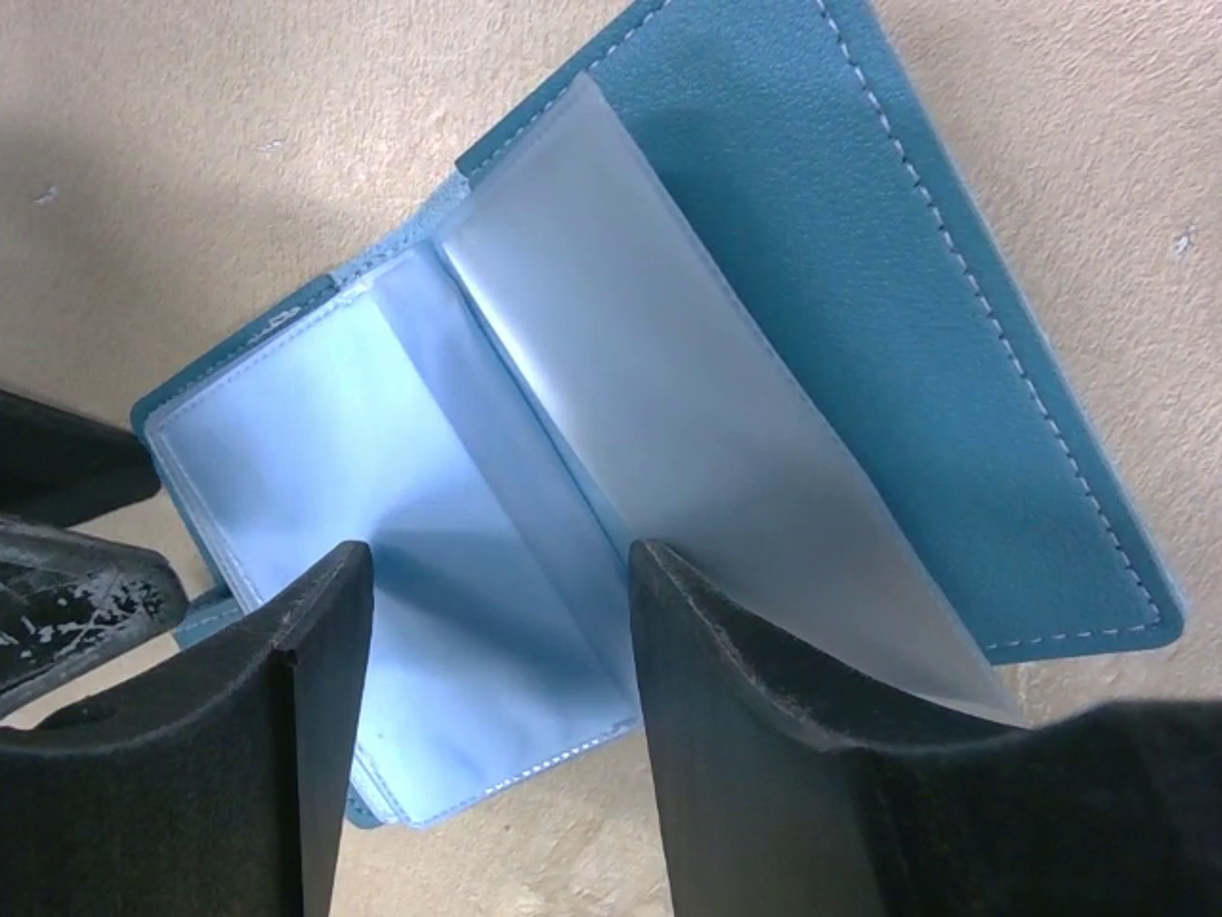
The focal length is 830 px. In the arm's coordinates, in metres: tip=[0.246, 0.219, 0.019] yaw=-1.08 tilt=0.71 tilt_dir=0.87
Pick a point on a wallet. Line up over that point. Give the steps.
Wallet: at (680, 339)
Going straight down, the gripper lands at: (503, 553)
Error right in the image ≈ 0.031 m
Error up in the image ≈ 0.040 m
Image right, in the arm's axes = (cos(yaw), sin(yaw)) = (cos(-1.08), sin(-1.08)) = (0.471, -0.882)
Image up, in the arm's axes = (-sin(yaw), cos(yaw)) = (0.882, 0.471)
Move = error right × image right + error up × image up = 0.031 × (0.471, -0.882) + 0.040 × (0.882, 0.471) = (0.050, -0.009) m
Target = tip + move = (0.246, 0.219) + (0.050, -0.009) = (0.296, 0.210) m
Length of the move = √(0.050² + (-0.009)²) = 0.051 m
Lined up before the move (within 0.02 m)? 0.051 ≥ 0.02, so no
